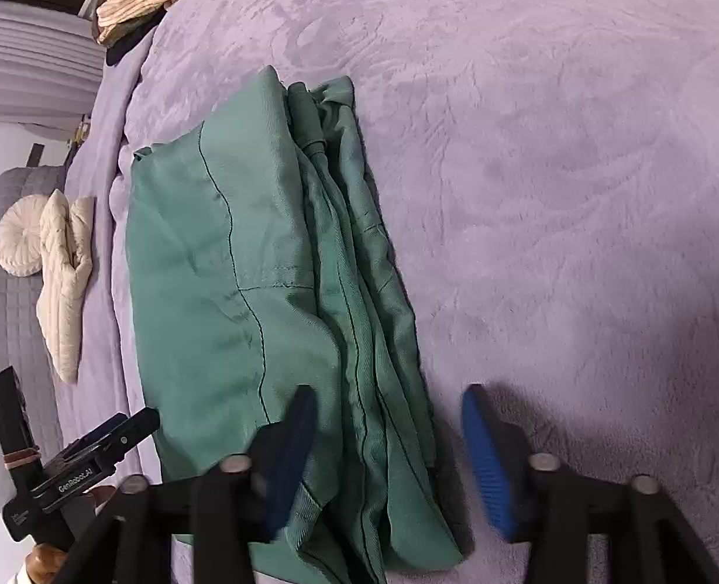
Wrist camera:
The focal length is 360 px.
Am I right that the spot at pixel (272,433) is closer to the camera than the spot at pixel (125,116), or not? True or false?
True
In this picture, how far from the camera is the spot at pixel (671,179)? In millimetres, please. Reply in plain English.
The distance from the camera to the spot at pixel (671,179) is 80 millimeters.
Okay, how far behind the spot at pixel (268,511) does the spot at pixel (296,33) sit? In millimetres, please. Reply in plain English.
How much farther the spot at pixel (296,33) is than the spot at pixel (268,511) from the camera: 152 millimeters.
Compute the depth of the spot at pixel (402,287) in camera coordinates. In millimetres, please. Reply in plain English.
The spot at pixel (402,287) is at a depth of 160 millimeters.
